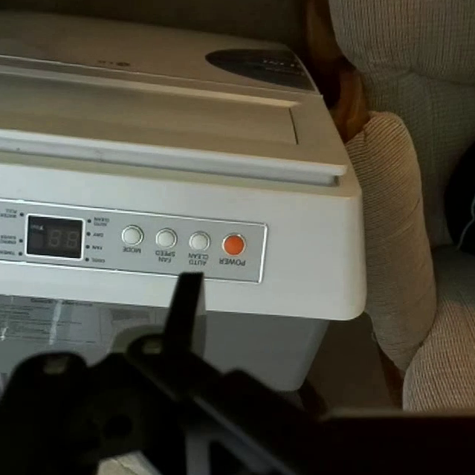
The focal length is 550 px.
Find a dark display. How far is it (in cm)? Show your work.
Position in the image: (54, 236)
Edges: (27, 235), (81, 239)
Apparent span = √((81 - 27)² + (239 - 235)²) = 54 px
Real span ≈ 4.0 cm
Depth = focal length · real span / apparent span = 550 · 4.0 / 54 = 40.7 cm
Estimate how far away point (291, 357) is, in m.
0.50
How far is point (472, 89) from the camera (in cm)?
78.0
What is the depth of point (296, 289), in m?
0.43
